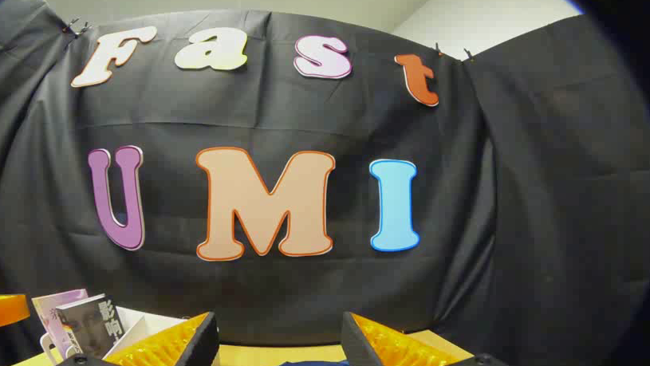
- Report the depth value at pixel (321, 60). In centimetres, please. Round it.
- 71 cm
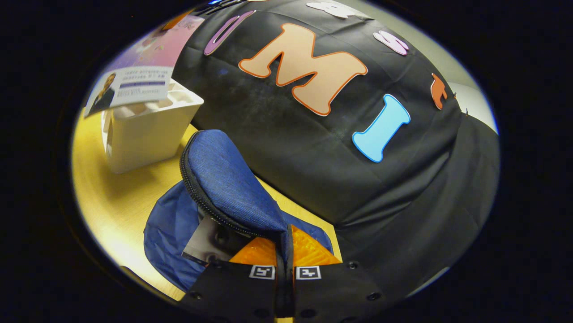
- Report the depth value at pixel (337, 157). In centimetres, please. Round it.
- 48 cm
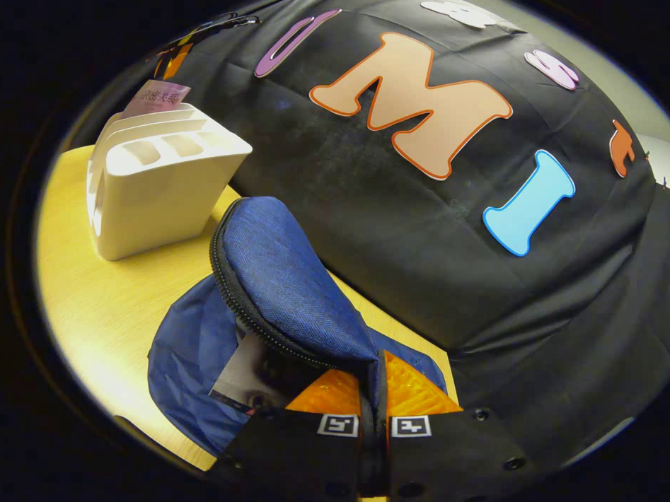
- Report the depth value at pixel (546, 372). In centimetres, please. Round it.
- 36 cm
